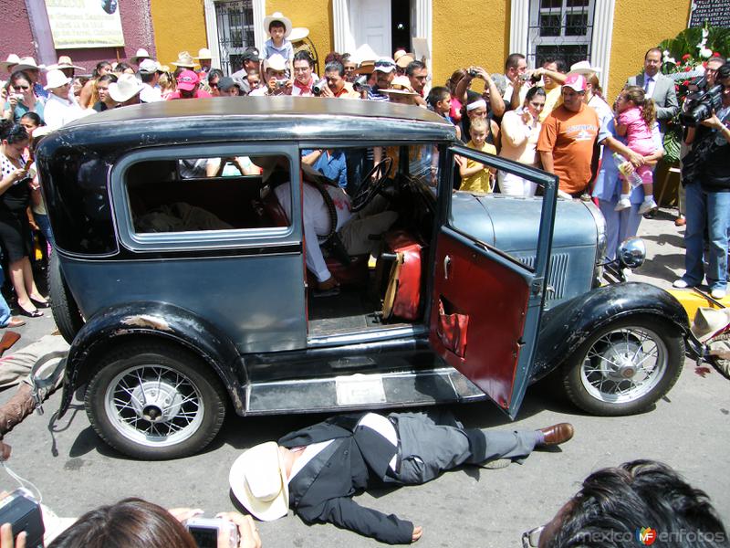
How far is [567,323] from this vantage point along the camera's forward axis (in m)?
3.63

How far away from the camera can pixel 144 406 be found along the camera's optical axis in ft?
11.6

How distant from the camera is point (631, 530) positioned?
121 cm

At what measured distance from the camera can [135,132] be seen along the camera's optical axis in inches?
127

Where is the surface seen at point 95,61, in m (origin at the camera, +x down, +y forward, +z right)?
(-4.51, 12.64, -5.74)

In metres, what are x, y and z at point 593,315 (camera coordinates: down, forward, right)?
(0.25, 3.59, 1.38)

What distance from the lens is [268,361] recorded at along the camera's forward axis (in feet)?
12.3

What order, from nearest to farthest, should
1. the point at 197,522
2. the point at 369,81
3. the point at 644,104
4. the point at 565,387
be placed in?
the point at 197,522, the point at 565,387, the point at 644,104, the point at 369,81

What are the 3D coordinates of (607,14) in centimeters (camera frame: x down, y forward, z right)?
(-389, 891, 363)

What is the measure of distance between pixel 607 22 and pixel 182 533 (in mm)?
9631

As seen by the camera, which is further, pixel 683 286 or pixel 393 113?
pixel 683 286

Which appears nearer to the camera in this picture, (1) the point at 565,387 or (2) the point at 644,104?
(1) the point at 565,387

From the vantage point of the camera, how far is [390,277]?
394 centimetres

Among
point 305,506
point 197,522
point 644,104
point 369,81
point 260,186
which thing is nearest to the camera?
point 197,522

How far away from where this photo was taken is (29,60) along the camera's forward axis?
342 inches

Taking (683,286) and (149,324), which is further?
(683,286)

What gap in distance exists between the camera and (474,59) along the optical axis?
390 inches

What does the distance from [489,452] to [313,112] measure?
7.27ft

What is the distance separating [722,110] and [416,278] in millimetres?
3627

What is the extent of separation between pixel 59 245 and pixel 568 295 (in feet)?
10.5

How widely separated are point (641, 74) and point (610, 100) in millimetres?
1157

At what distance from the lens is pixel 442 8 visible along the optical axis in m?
9.80

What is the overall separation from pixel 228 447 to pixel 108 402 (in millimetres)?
780
